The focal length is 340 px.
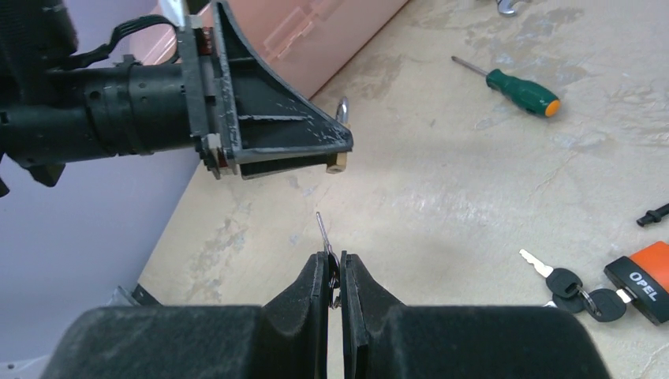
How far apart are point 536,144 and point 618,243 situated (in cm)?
11.5

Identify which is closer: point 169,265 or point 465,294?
point 465,294

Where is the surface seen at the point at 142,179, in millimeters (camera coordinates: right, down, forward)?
(-380, -28, 652)

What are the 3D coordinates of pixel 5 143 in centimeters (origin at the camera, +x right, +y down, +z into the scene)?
(-19.0, -2.9, 19.2)

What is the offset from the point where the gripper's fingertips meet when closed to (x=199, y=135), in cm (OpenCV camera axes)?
(-8.0, -6.0, 4.9)

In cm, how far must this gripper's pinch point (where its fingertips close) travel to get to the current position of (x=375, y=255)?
24.4

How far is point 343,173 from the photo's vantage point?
463 mm

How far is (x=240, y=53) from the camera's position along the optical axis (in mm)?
214

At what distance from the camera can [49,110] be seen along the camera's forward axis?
19.2 cm

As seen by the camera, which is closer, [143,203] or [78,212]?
[78,212]

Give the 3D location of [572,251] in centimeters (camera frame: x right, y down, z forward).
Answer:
(19.4, 4.8, 28.4)

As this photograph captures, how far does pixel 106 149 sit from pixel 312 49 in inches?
14.07

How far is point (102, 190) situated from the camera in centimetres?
60.6

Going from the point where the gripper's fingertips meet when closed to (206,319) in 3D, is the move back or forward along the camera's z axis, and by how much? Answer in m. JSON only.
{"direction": "back", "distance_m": 0.115}

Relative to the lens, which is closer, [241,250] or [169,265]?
[241,250]

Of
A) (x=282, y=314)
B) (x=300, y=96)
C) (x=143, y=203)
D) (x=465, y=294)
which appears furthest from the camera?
(x=143, y=203)

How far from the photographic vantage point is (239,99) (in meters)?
0.217

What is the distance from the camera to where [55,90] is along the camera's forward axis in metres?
0.193

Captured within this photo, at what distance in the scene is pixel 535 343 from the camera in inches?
1.24

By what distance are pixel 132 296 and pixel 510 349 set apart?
750mm

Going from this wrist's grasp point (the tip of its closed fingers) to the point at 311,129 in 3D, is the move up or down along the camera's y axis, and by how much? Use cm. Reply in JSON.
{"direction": "up", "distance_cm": 6.9}

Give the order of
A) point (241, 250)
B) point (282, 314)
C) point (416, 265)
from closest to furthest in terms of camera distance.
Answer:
point (282, 314) < point (416, 265) < point (241, 250)

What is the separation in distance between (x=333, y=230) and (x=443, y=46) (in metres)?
0.288

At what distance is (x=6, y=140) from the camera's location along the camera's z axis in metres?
0.191

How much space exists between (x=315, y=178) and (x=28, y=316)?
0.540 meters

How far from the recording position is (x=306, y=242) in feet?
1.476

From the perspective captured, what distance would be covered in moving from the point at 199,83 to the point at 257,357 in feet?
0.673
